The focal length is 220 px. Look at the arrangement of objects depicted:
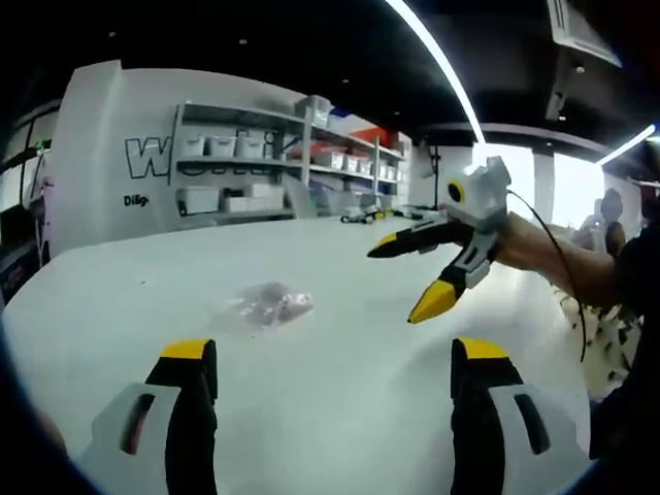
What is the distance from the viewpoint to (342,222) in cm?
120.6

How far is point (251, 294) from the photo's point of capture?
1.039 ft

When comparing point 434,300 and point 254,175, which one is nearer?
point 434,300

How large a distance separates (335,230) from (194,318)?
76.7 centimetres

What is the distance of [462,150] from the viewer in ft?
16.273

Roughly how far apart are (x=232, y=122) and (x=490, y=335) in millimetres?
3023

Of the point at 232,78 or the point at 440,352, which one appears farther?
the point at 232,78

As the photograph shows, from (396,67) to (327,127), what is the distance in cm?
149.9

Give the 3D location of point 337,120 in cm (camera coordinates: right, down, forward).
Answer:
(5.2, -192.7, 287.6)

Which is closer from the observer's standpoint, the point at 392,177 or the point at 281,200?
the point at 281,200

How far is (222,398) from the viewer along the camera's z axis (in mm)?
129

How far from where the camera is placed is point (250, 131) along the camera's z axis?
248.6 centimetres

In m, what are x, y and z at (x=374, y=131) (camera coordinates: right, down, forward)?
(0.905, -2.615, 4.325)

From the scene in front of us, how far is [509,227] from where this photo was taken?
199mm

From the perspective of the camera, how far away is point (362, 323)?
0.262 meters

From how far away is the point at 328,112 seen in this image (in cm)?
270.1

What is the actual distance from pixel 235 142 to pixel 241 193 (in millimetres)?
722

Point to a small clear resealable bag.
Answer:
(263,303)

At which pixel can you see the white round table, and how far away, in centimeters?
[340,278], 40.7 centimeters
